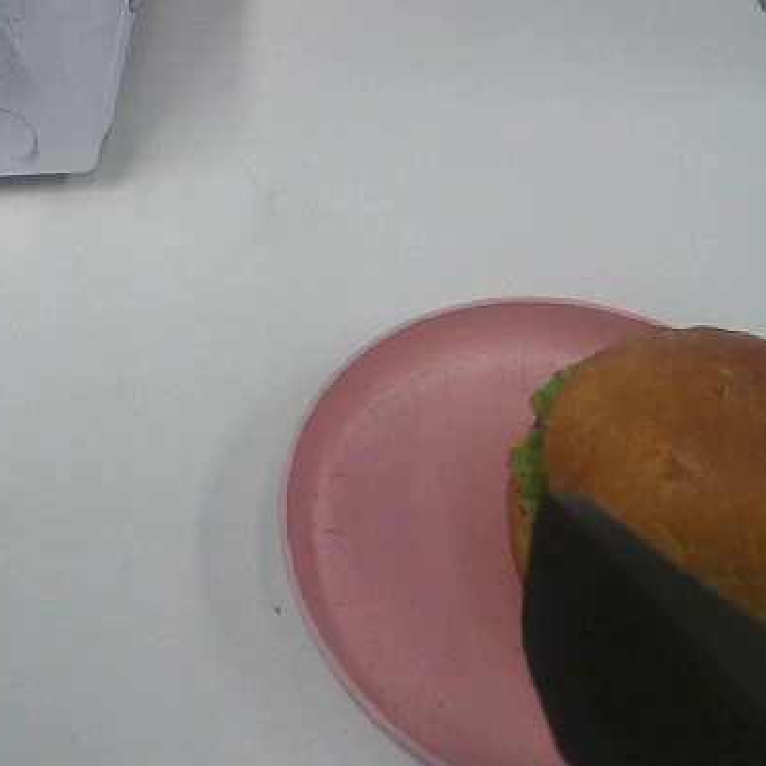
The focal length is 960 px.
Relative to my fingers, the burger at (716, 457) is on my right.
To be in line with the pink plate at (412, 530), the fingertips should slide 7 cm to the right.
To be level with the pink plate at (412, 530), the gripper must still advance 22 cm.
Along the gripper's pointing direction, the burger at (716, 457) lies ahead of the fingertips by 14 cm.
